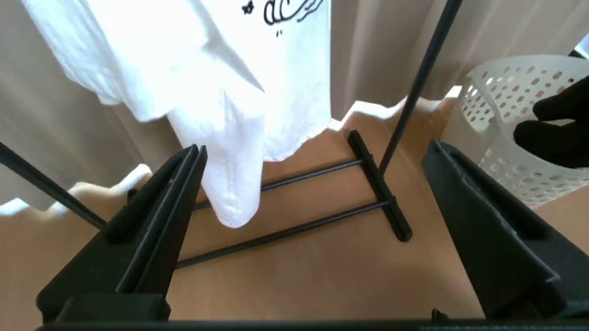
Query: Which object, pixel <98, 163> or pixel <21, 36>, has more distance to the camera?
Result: pixel <98, 163>
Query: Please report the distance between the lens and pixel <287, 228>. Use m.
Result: 0.907 metres
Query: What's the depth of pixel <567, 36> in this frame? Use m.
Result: 1.139 metres
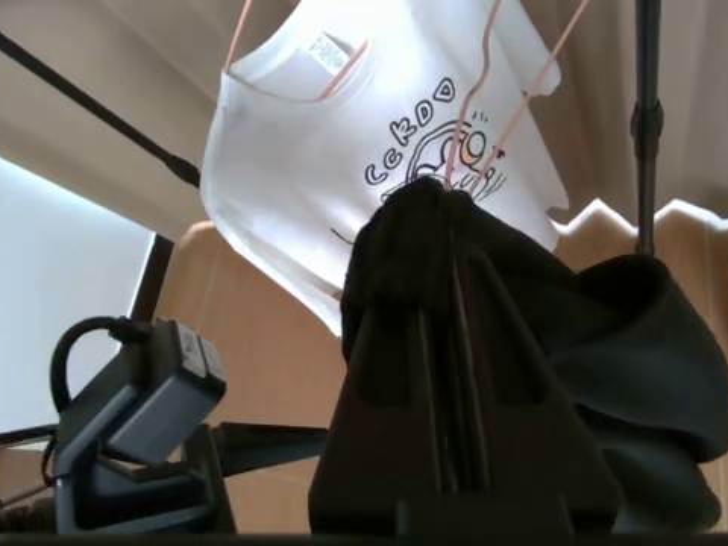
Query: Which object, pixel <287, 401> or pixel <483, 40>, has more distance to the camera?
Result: pixel <287, 401>
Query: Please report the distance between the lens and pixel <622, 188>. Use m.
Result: 1.135 metres
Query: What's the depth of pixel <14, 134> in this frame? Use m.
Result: 1.369 metres
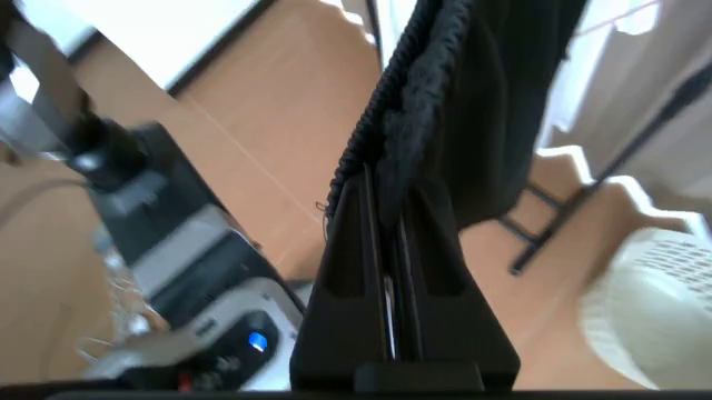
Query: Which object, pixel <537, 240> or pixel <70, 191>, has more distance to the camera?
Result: pixel <70, 191>
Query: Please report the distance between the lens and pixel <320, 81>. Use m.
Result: 1.736 metres
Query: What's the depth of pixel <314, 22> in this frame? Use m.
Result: 1.871 metres
